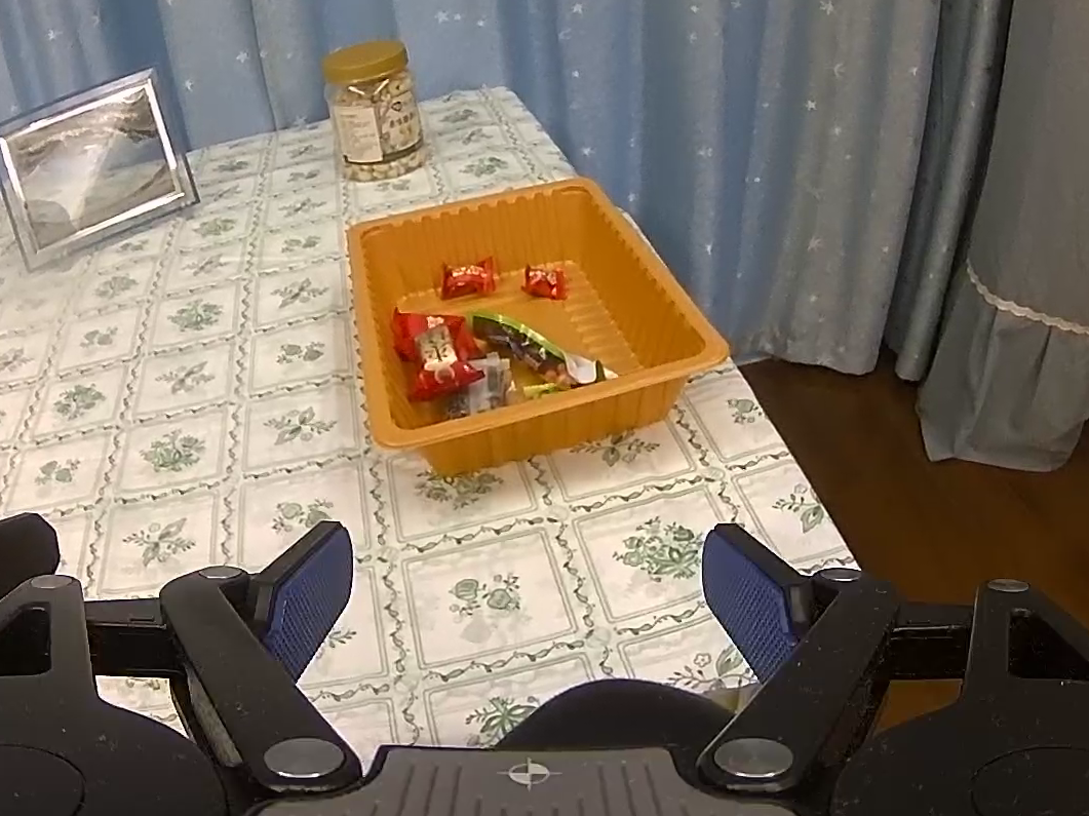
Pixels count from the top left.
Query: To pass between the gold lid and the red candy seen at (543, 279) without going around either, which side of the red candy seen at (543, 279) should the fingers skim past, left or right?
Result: Left.
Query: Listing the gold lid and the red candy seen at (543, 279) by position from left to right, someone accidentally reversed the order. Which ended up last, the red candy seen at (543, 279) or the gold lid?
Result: The gold lid.
